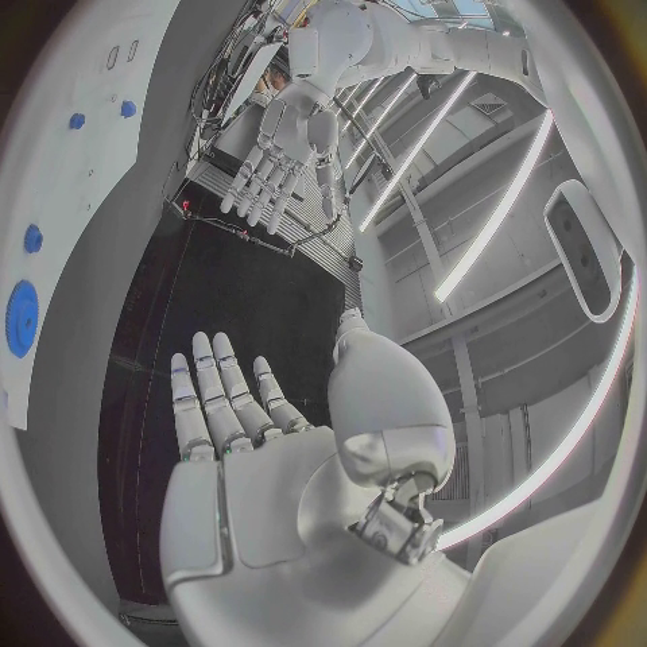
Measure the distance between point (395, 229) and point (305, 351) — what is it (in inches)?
116.82

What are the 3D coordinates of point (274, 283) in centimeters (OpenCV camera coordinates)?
(-27.4, -20.4, 112.0)

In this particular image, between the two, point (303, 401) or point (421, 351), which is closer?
point (303, 401)

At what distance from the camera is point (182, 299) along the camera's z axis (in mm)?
740

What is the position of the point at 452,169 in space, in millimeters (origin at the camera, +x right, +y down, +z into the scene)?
(2265, -2087, 2126)

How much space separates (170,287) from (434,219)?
3.387m

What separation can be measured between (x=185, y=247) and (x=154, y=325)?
36.0 cm

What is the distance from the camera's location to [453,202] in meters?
2.183

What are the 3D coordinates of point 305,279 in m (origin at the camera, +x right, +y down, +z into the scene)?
(-0.091, -0.263, 1.329)

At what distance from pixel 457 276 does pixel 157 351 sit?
201.5cm

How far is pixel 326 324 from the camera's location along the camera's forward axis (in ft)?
4.560

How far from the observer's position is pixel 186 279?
0.764 metres

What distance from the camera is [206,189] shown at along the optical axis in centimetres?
79.9

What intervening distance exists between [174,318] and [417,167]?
163.00 inches

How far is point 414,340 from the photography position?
6.961 ft

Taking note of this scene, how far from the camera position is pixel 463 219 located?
210.6 cm

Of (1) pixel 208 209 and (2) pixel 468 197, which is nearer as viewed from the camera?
(1) pixel 208 209

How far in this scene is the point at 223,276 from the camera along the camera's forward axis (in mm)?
897

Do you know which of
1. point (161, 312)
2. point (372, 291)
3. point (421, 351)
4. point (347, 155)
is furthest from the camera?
point (347, 155)

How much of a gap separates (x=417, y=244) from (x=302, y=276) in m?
2.478

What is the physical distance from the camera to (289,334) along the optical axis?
44.23 inches

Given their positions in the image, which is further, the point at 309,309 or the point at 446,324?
the point at 446,324

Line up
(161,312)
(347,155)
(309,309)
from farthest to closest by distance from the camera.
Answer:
(347,155), (309,309), (161,312)
